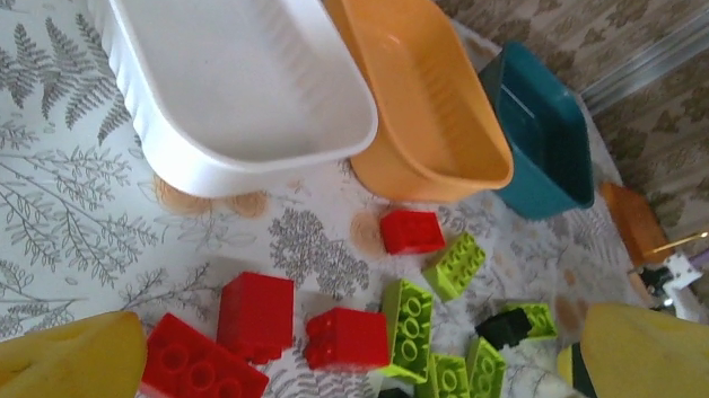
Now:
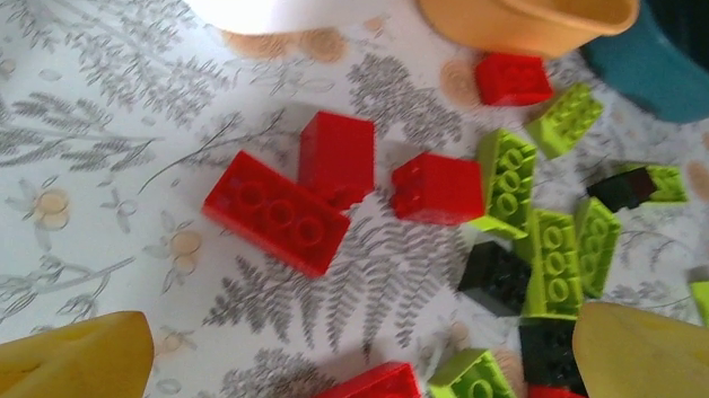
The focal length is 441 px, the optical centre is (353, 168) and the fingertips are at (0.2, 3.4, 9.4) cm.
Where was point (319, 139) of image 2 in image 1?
[242, 299]
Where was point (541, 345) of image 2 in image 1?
out of view
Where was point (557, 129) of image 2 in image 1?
[449, 275]
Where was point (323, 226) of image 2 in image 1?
[242, 386]
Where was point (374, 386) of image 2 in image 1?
out of view
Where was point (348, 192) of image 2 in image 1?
[266, 349]
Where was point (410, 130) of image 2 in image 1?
[324, 279]
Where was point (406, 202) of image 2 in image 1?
[320, 354]
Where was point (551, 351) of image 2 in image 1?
out of view
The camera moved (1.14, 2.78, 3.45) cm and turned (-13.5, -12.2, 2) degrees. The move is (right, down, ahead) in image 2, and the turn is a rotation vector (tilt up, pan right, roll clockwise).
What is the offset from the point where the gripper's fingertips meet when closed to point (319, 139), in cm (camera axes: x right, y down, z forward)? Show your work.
Same point in image 1: (242, 299)
Lens distortion: small
Without the rotation = (242, 299) rotated by (13.5, 12.2, -2) degrees = (344, 191)
Shift in y = 191 - 139 = 52 px
Pixels from centre = 191 - 168 = 23 px
Depth = (focal length * move down - pixels from centre * move ahead) / shift = (441 * 2.78 - 23 * 3.45) / 52 = (1225.98 - 79.35) / 52 = 1146.63 / 52 = 22.1 cm
Right of the camera = (x - centre x) * depth / focal length = (319 - 353) * 22.1 / 441 = -1.7 cm
Down from the camera = (y - centre y) * depth / focal length = (139 - 168) * 22.1 / 441 = -1.5 cm
Offset = (right, down, depth) - fingertips = (-1.7, -1.5, 22.1) - (0.2, 3.4, 9.4) = (-1.9, -4.9, 12.7) cm
Is that point where the fingertips would close? no
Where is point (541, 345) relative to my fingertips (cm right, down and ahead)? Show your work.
Same point in image 1: out of view, so can't triangulate
Estimated depth: about 24.9 cm
Right of the camera = (x - centre x) * depth / focal length = (541 - 353) * 24.9 / 441 = 10.6 cm
Down from the camera = (y - centre y) * depth / focal length = (345 - 168) * 24.9 / 441 = 10.0 cm
Offset = (right, down, depth) - fingertips = (10.6, 10.0, 24.9) - (0.2, 3.4, 9.4) = (10.4, 6.6, 15.5) cm
Is that point where the fingertips would close? no
